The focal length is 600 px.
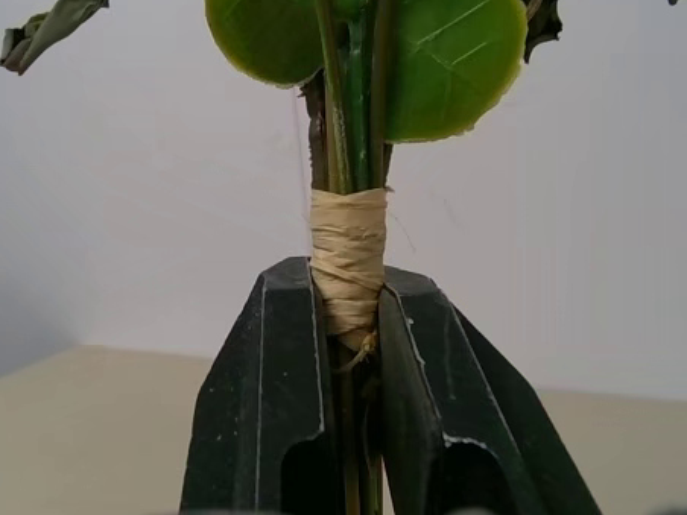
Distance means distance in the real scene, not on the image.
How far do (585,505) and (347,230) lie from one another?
1.69 inches

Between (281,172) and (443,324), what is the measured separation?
0.583 meters

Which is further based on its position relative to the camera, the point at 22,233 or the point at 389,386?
the point at 22,233

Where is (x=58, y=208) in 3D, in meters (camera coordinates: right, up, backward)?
(-0.382, 0.065, -0.773)

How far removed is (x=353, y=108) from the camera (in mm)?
87

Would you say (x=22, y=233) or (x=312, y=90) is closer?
(x=312, y=90)

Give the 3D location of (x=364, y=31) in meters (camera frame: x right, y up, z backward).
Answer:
(0.003, 0.033, -0.085)

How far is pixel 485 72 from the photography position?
0.088m

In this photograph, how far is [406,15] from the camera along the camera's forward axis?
8.5 centimetres

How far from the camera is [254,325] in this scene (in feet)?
0.251

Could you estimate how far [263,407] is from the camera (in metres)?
0.062

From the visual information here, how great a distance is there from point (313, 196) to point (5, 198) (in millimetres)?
853

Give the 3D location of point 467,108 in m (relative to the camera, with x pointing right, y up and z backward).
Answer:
(0.018, 0.022, -0.090)

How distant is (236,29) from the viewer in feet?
0.281

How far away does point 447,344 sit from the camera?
0.072 m

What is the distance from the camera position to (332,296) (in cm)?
8.5

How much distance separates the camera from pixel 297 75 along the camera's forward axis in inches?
3.45

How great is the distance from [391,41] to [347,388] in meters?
0.049

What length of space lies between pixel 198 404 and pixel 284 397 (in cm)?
1.0

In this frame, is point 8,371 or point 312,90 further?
point 8,371

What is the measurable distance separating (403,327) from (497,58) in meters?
0.042
